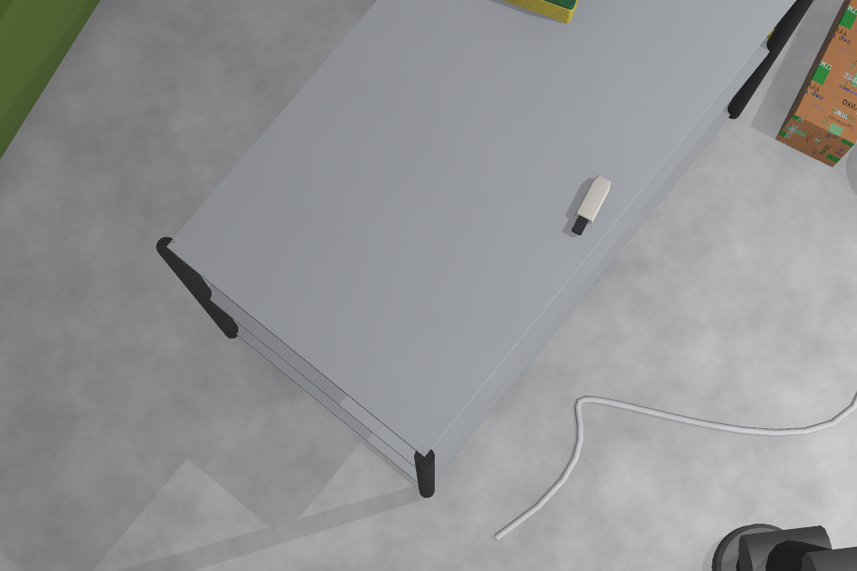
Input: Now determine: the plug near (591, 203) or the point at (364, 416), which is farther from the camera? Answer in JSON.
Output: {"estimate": "point at (364, 416)"}
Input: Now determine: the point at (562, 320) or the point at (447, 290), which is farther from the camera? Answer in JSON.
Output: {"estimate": "point at (562, 320)"}
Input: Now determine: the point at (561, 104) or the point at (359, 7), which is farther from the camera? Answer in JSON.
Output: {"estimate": "point at (359, 7)"}
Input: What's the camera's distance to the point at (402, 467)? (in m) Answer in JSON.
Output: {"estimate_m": 1.66}
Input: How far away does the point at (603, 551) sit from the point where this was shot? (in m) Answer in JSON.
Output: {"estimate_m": 1.65}
